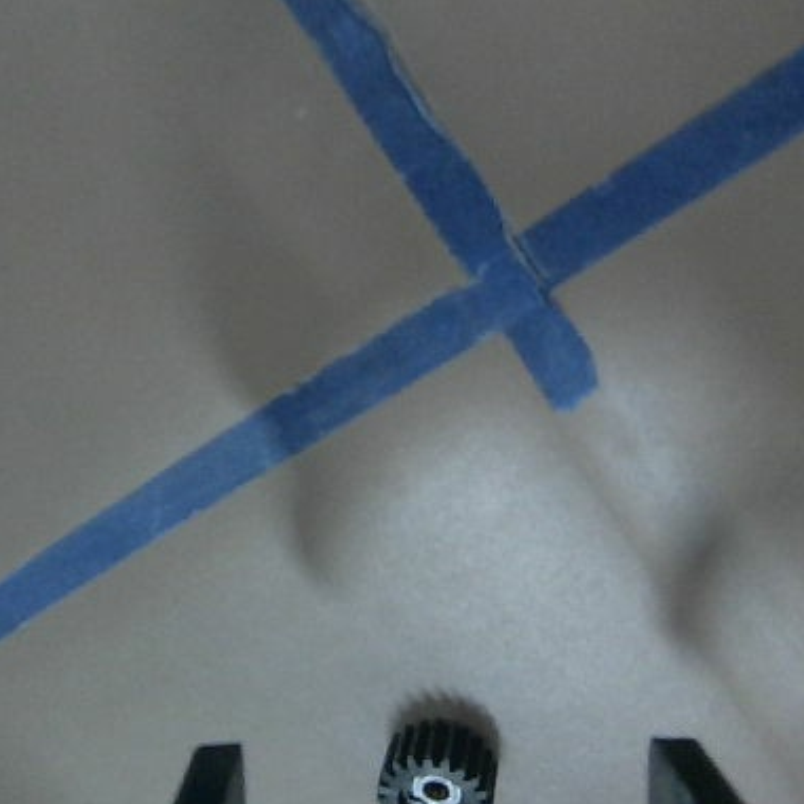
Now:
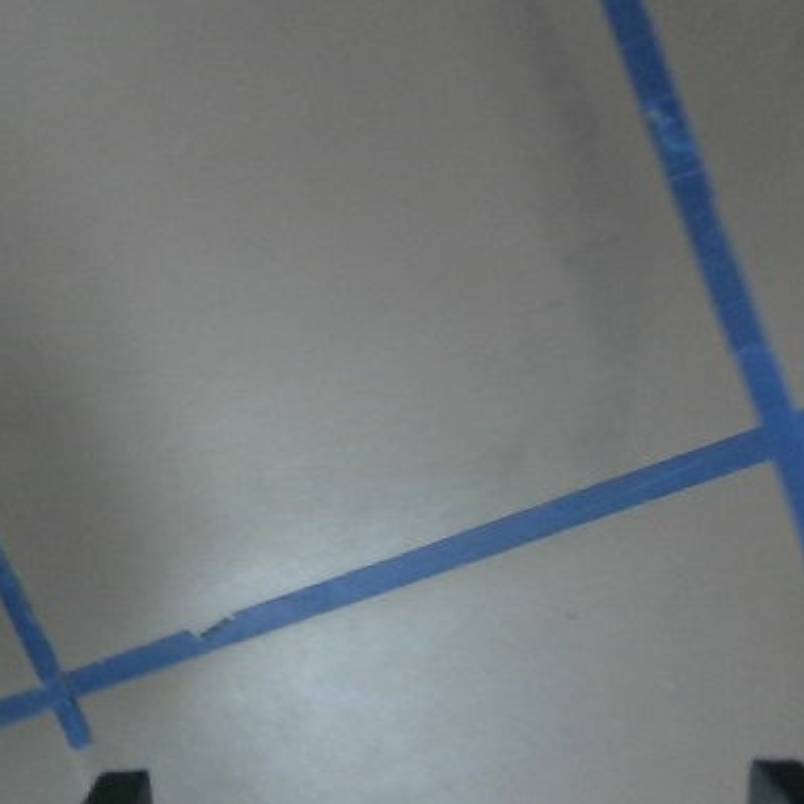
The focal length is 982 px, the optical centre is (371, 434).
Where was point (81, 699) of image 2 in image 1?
[563, 288]
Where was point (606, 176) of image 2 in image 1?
out of view
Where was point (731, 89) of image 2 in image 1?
out of view
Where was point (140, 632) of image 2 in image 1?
[705, 71]
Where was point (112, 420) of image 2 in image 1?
out of view
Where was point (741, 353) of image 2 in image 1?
out of view
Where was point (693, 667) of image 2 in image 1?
out of view
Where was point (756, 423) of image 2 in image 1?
out of view
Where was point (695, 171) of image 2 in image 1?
out of view
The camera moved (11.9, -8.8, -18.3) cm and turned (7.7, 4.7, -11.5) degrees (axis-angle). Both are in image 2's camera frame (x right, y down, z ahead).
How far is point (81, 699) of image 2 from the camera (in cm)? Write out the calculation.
Match in image 1: (563, 288)
Lens distortion: small
With the camera's turn undone = (563, 288) rotated by (-7.7, -4.7, 11.5) degrees = (491, 453)
Shift in x = 491 − 81 = 410 px
Pixels from centre = 491 − 371 = 120 px
Depth = (focal length × move right − pixels from centre × move ahead) / shift = (982 × 11.9 − 120 × (-18.3)) / 410 = (11685.8 − (-2196)) / 410 = 13881.8 / 410 = 33.9 cm
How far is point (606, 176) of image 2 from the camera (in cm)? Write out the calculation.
Match in image 1: out of view, so can't triangulate
Estimated depth ≈ 26.9 cm
